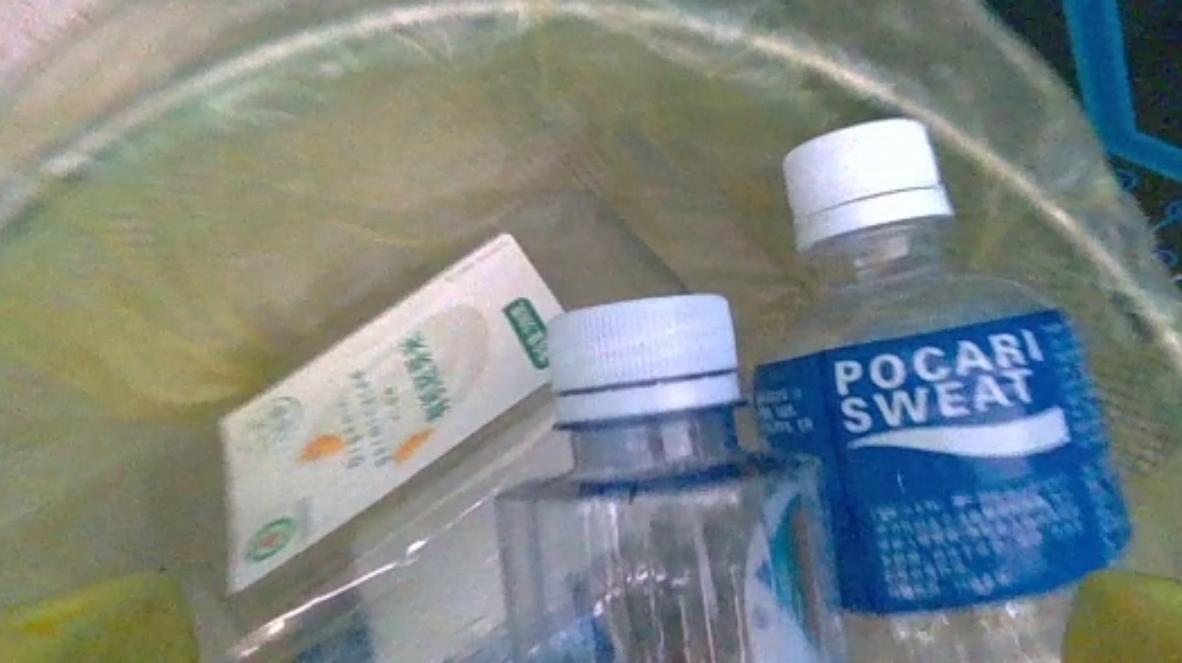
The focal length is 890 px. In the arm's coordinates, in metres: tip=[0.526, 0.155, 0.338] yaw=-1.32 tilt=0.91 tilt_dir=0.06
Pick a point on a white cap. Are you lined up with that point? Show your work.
White cap: pixel (648, 359)
Going straight down, the gripper lands at: (493, 658)
Gap right in the image ≈ 0.013 m
Gap up in the image ≈ 0.042 m
Image right, in the arm's axes = (cos(yaw), sin(yaw)) = (cos(-1.32), sin(-1.32)) = (0.248, -0.969)
Image up, in the arm's axes = (-sin(yaw), cos(yaw)) = (0.969, 0.248)
Move = gap right * image right + gap up * image up = 0.013 * (0.248, -0.969) + 0.042 * (0.969, 0.248) = (0.044, -0.002) m
Goal = tip + move = (0.526, 0.155) + (0.044, -0.002) = (0.570, 0.153) m
Distance to move = sqrt(0.044^2 + (-0.002)^2) = 0.044 m
Lined up (within 0.02 m)? 0.044 >= 0.02, so no
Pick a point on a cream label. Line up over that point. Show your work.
Cream label: pixel (373, 416)
Going straight down, the gripper lands at: (493, 658)
Gap right in the image ≈ -0.033 m
Gap up in the image ≈ 0.050 m
Image right, in the arm's axes = (cos(yaw), sin(yaw)) = (cos(-1.32), sin(-1.32)) = (0.248, -0.969)
Image up, in the arm's axes = (-sin(yaw), cos(yaw)) = (0.969, 0.248)
Move = gap right * image right + gap up * image up = -0.033 * (0.248, -0.969) + 0.050 * (0.969, 0.248) = (0.040, 0.044) m
Goal = tip + move = (0.526, 0.155) + (0.040, 0.044) = (0.566, 0.199) m
Distance to move = sqrt(0.040^2 + 0.044^2) = 0.059 m
Lined up to begin with (within 0.02 m)? 0.059 >= 0.02, so no
